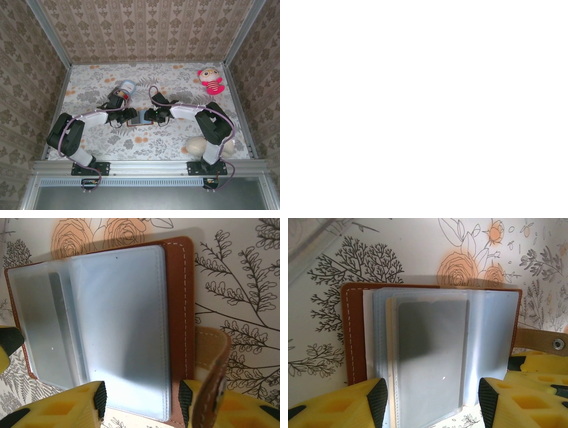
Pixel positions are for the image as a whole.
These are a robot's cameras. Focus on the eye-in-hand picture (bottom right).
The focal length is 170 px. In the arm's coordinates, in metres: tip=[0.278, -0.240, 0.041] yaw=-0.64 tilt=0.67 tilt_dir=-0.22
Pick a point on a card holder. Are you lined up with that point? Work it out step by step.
Card holder: at (355, 331)
Where the gripper would land if lowered straight down: (420, 376)
Gap right in the image ≈ -0.032 m
Gap up in the image ≈ 0.031 m
Image right, in the arm's axes = (cos(yaw), sin(yaw)) = (cos(-0.64), sin(-0.64)) = (0.802, -0.597)
Image up, in the arm's axes = (-sin(yaw), cos(yaw)) = (0.597, 0.802)
Move = gap right × image right + gap up × image up = -0.032 × (0.802, -0.597) + 0.031 × (0.597, 0.802) = (-0.007, 0.044) m
Goal = tip + move = (0.278, -0.240) + (-0.007, 0.044) = (0.271, -0.196) m
Length of the move = √((-0.007)² + 0.044²) = 0.045 m
Lined up (within 0.02 m)? 0.045 ≥ 0.02, so no
